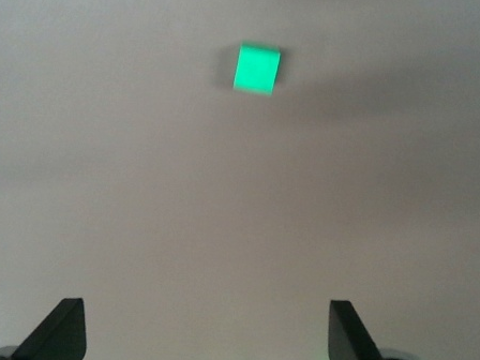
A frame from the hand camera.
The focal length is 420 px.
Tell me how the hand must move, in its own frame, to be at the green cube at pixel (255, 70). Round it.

right 3 cm, then up 13 cm, then forward 22 cm

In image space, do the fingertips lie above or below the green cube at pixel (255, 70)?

below

